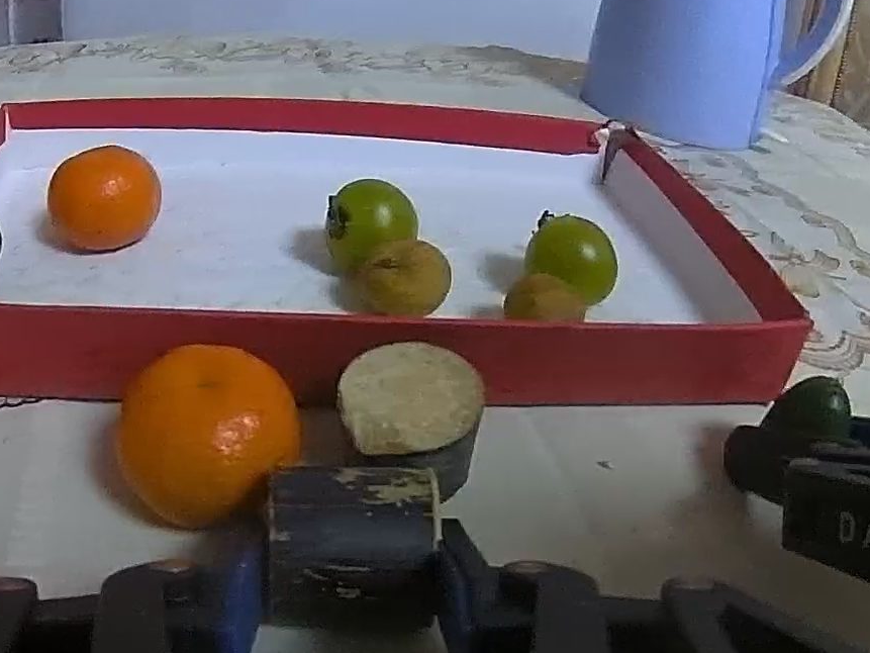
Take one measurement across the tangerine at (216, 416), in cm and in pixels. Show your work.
Actual span ~ 4.3 cm
Edge pixels: (131, 488), (274, 369)
Span in pixels = sqrt((274 - 131)**2 + (488 - 369)**2) = 186 px
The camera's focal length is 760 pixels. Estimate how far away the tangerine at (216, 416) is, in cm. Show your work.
Depth = focal length * actual span / span in pixels = 760 * 4.3 / 186 = 17.6 cm
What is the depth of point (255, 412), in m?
0.166
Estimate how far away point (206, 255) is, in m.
0.284
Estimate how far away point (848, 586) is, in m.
0.171
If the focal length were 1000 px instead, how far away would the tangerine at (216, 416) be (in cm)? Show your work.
Depth = focal length * actual span / span in pixels = 1000 * 4.3 / 186 = 23.1 cm
